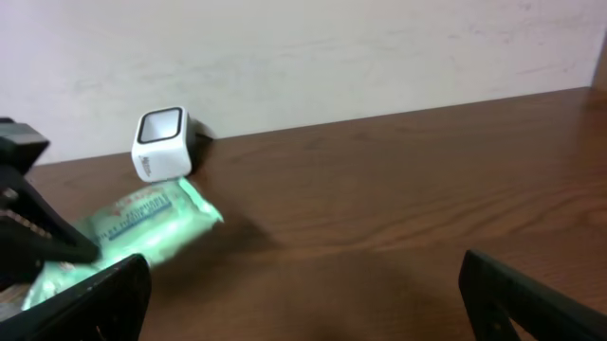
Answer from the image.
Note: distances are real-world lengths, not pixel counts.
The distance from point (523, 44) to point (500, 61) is 4.2 cm.
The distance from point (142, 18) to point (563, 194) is 63.6 cm.
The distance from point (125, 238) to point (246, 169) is 28.3 cm.
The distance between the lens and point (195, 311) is 27.9 cm.
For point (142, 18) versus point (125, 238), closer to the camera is point (125, 238).
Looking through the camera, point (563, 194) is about 33.1 cm away.
